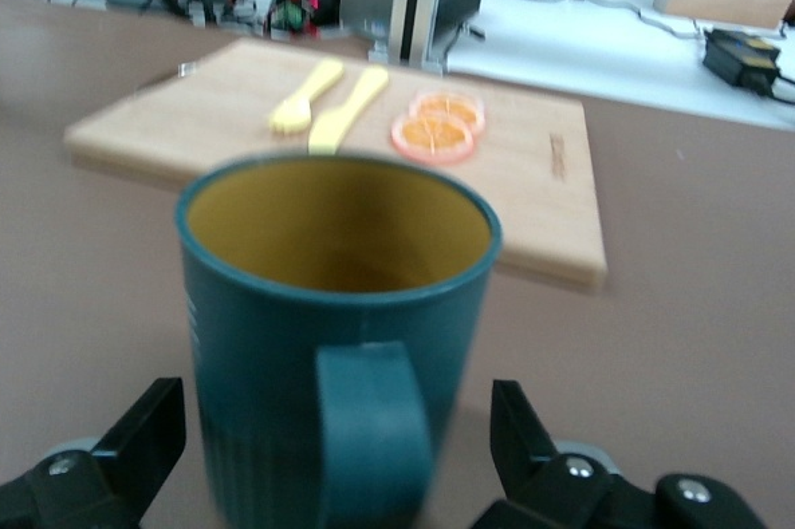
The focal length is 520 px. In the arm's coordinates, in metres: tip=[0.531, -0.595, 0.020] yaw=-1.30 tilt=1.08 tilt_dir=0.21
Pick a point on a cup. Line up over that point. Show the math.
Cup: at (337, 271)
Going straight down, the gripper lands at: (333, 453)
Gap right in the picture: about -0.003 m
Gap up in the picture: about 0.029 m
Picture right, in the arm's axes = (cos(yaw), sin(yaw)) = (cos(-1.30), sin(-1.30)) = (0.267, -0.964)
Picture up, in the arm's axes = (-sin(yaw), cos(yaw)) = (0.964, 0.267)
Move = gap right * picture right + gap up * picture up = -0.003 * (0.267, -0.964) + 0.029 * (0.964, 0.267) = (0.027, 0.011) m
New position = tip + move = (0.531, -0.595) + (0.027, 0.011) = (0.558, -0.584) m
Distance to move = sqrt(0.027^2 + 0.011^2) = 0.029 m
Lined up to begin with (within 0.02 m)? 0.029 >= 0.02, so no
